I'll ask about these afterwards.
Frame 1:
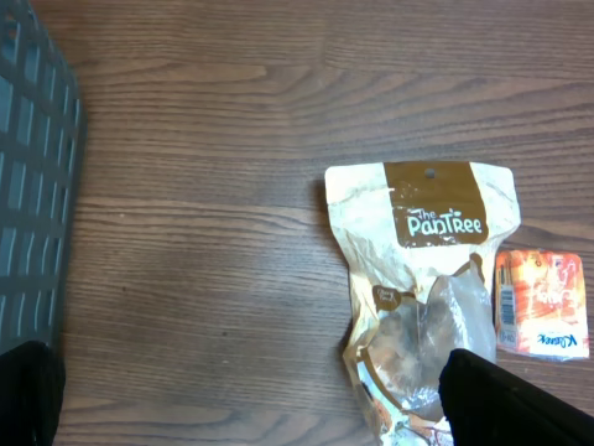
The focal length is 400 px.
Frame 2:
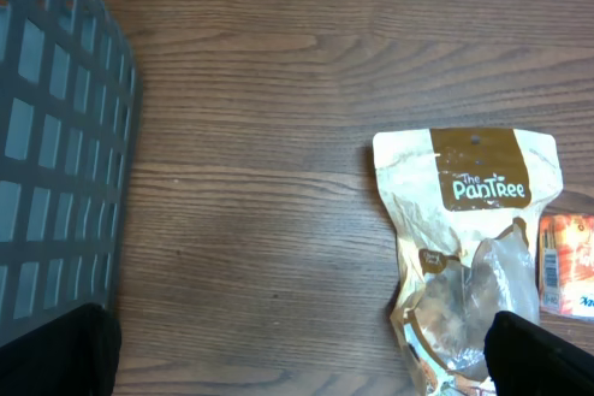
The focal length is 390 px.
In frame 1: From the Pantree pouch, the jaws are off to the left as seen in the photo.
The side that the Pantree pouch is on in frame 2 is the right.
